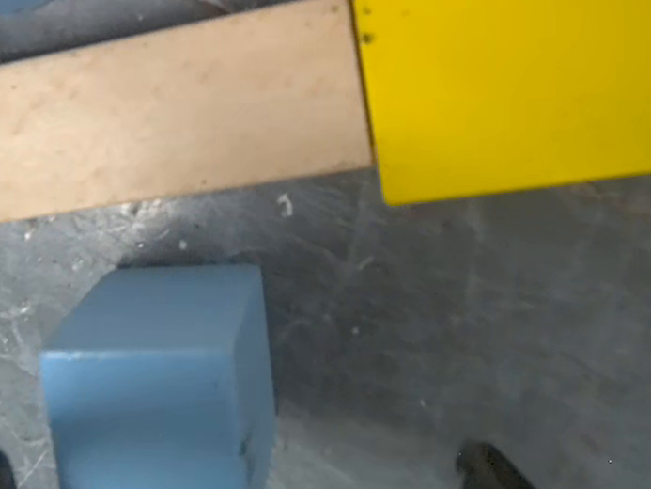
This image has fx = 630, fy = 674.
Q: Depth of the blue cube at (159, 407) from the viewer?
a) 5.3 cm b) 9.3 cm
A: b) 9.3 cm
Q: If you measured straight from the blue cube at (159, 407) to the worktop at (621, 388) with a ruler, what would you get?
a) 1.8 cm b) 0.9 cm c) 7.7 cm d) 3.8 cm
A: c) 7.7 cm
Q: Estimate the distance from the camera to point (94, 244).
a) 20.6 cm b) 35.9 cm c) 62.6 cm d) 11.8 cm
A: d) 11.8 cm
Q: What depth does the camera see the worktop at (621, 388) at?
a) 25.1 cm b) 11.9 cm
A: b) 11.9 cm
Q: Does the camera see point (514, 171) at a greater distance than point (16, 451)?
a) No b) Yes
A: a) No
